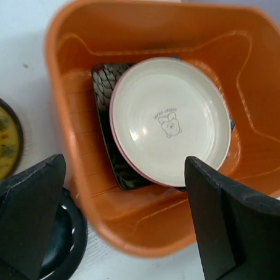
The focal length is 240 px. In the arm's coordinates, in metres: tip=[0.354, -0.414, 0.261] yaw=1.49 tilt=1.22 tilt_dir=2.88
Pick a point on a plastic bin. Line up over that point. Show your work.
Plastic bin: pixel (273, 106)
Spot straight below the gripper: (89, 174)
Error right in the picture ~ 0.335 m
Error up in the picture ~ 0.142 m
Picture right, in the arm's axes = (cos(yaw), sin(yaw)) = (cos(1.49), sin(1.49)) = (0.081, 0.997)
Picture up, in the arm's axes = (-sin(yaw), cos(yaw)) = (-0.997, 0.081)
Move = error right * picture right + error up * picture up = 0.335 * (0.081, 0.997) + 0.142 * (-0.997, 0.081) = (-0.114, 0.345) m
Target = tip + move = (0.354, -0.414) + (-0.114, 0.345) = (0.240, -0.069) m
Distance to move = sqrt((-0.114)**2 + 0.345**2) = 0.363 m
Lined up already (within 0.02 m)? 0.363 >= 0.02, so no
